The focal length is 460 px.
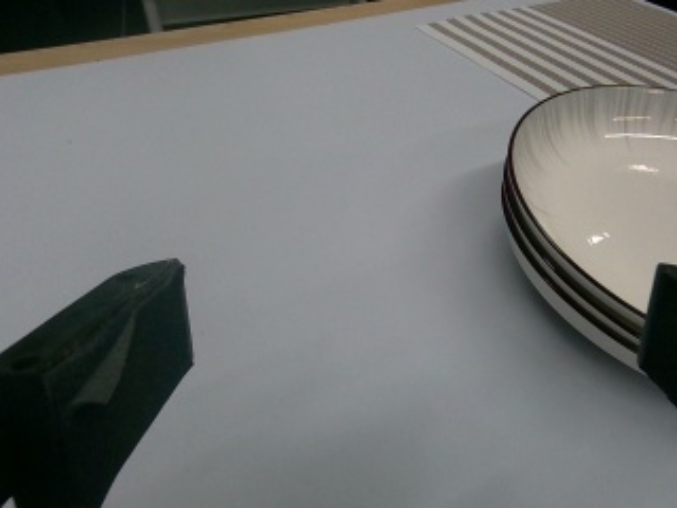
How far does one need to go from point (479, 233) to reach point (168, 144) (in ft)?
0.637

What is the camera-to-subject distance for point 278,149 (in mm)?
289

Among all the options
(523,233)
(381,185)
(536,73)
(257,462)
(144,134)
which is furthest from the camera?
(536,73)

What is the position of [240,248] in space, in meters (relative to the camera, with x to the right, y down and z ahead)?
(-0.047, -0.003, 0.228)

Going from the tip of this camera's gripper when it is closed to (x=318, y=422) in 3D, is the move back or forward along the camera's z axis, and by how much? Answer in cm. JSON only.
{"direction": "forward", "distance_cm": 5.4}

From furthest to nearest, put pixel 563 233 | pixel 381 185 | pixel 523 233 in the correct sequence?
pixel 381 185, pixel 563 233, pixel 523 233

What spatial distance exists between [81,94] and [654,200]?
1.225 feet

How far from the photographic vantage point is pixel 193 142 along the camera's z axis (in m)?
0.291

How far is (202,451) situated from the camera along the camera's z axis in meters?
0.159

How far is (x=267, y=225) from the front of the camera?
240 mm

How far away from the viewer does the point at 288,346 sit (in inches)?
7.47

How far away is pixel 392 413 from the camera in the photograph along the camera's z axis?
170 millimetres

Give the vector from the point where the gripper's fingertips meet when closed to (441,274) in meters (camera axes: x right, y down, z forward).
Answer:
(0.032, 0.002, 0.106)

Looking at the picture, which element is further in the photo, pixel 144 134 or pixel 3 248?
pixel 144 134

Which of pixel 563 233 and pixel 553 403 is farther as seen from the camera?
pixel 563 233

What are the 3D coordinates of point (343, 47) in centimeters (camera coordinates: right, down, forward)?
(0.5, -17.9, 39.9)

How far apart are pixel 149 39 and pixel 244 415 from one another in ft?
1.194

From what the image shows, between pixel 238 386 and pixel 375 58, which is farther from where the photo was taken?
pixel 375 58

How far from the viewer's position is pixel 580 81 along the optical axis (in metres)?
0.363

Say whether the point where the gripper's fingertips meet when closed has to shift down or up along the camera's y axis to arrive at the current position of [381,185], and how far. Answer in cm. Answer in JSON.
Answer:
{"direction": "up", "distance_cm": 4.7}

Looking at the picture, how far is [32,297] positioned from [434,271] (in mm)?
178

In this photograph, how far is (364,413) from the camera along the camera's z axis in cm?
16.9

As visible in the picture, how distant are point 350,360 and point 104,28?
1.693 m

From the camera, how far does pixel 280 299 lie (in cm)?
20.7

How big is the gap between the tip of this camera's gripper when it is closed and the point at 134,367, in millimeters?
64

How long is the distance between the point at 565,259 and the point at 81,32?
1707 millimetres

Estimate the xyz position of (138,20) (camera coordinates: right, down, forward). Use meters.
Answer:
(-0.635, -0.747, 1.503)
